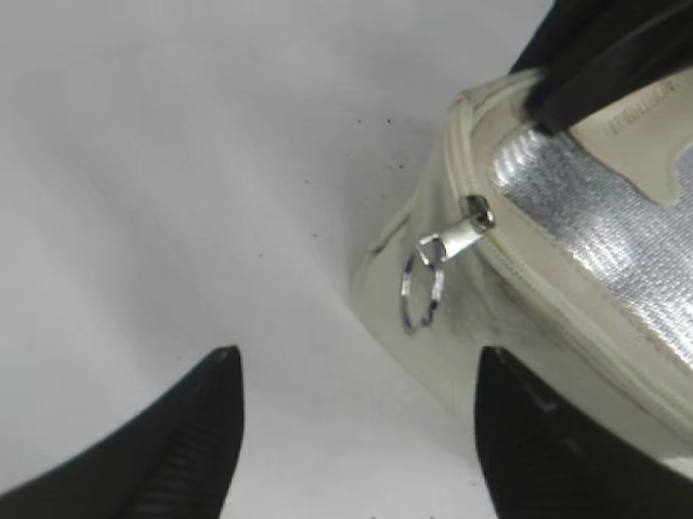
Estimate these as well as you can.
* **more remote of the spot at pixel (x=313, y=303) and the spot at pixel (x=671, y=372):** The spot at pixel (x=313, y=303).
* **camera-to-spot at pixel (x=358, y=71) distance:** 34 cm.
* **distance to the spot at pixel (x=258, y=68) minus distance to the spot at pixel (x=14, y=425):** 10 cm.
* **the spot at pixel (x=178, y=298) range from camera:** 26 cm.
